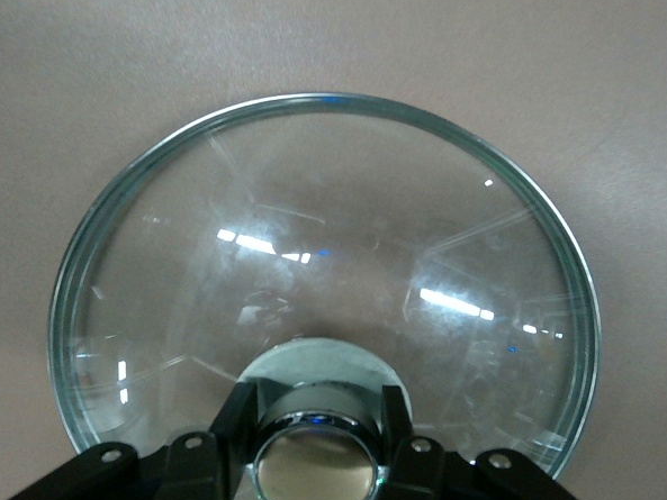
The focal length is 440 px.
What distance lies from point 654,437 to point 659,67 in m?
0.171

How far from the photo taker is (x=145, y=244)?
0.190 metres

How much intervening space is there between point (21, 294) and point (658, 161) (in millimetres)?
280

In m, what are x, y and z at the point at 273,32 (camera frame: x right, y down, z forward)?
(-0.023, -0.083, 0.167)

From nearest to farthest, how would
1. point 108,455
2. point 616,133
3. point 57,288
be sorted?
point 108,455
point 616,133
point 57,288

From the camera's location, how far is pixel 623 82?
0.167 metres

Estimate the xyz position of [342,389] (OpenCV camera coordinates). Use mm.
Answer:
(3, 50, 155)

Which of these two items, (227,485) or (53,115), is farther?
(53,115)

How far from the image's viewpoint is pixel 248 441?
147 mm

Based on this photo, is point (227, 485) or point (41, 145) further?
point (41, 145)

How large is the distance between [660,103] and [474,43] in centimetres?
7.9

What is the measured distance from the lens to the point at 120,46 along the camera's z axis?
171mm

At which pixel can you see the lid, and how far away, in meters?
[320, 243], 0.187 meters

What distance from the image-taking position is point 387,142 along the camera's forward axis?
0.175m

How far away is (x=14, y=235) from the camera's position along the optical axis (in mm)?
192

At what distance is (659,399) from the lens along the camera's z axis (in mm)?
201

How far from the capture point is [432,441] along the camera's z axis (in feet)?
0.381

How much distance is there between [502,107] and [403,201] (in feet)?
0.175
